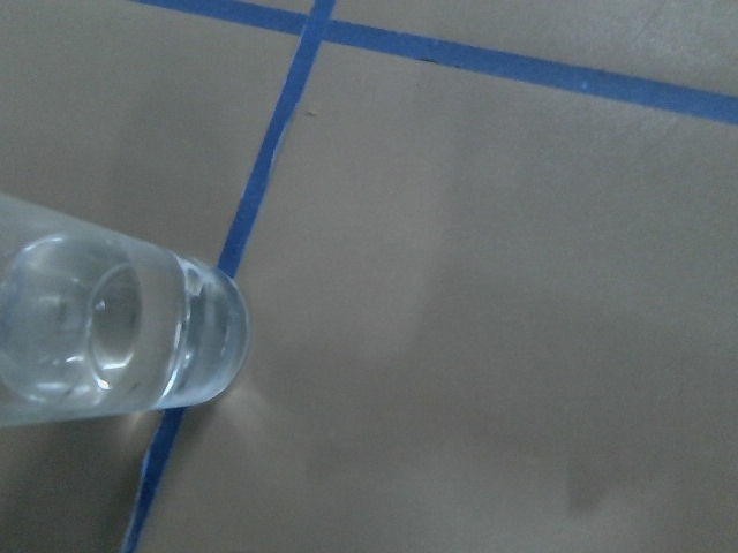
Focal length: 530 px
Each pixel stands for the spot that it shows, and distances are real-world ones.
Operator: Between the spot at pixel (579, 181) and the spot at pixel (183, 302), what's the distance?
Robot: 6 in
Operator: Tell me how far it is between the spot at pixel (204, 292) and the spot at pixel (630, 460).
Robot: 6 in
Operator: Let me check the distance from the spot at pixel (317, 531) to the spot at pixel (166, 165).
Robot: 7 in
